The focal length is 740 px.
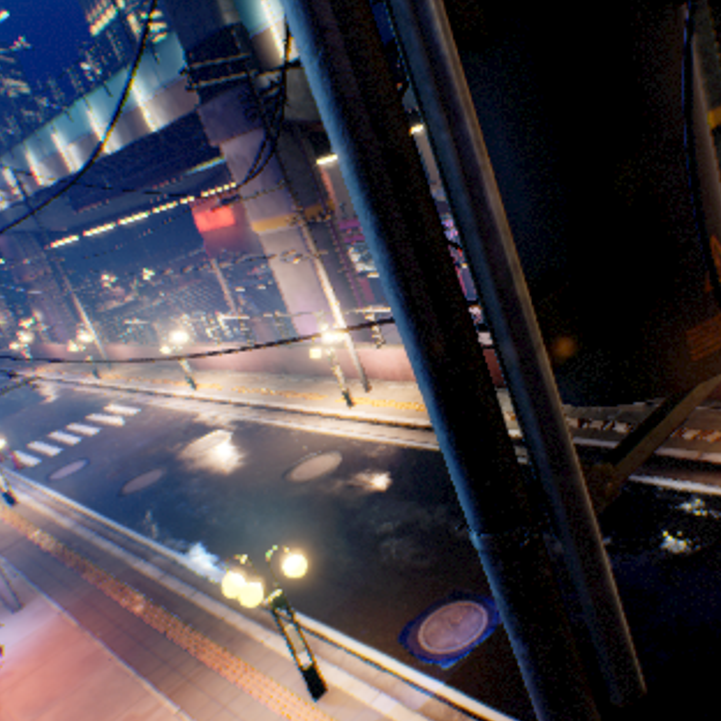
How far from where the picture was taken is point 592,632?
2274mm

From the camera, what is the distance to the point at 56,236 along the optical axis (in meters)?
52.0

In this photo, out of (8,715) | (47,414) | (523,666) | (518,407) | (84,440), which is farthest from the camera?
(47,414)

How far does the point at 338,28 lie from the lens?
5.72 feet

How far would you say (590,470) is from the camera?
2.41 metres

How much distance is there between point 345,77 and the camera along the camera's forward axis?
5.82 ft

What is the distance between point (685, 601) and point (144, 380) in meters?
27.9

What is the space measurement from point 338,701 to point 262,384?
667 inches

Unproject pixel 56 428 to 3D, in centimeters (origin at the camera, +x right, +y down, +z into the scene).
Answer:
(-1186, 271, 3181)

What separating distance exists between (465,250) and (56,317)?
5303 cm

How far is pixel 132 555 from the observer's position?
1685 cm

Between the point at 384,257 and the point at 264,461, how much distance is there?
18370mm

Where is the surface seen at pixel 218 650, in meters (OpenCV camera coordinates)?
(-2.14, 4.57, 12.19)

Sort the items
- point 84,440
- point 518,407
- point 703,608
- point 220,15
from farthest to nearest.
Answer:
point 84,440
point 220,15
point 703,608
point 518,407

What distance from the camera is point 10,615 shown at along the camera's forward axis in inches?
643

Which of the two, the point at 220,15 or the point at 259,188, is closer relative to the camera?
the point at 220,15

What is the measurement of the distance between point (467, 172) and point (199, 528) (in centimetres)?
1658

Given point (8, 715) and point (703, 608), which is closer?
point (703, 608)

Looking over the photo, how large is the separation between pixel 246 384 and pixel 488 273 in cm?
2545

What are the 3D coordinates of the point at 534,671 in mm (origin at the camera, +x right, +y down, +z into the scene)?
(557, 975, 2278)

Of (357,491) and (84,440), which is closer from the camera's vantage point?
(357,491)

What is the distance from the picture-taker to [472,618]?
35.3 feet

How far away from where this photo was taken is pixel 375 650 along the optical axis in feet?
36.0
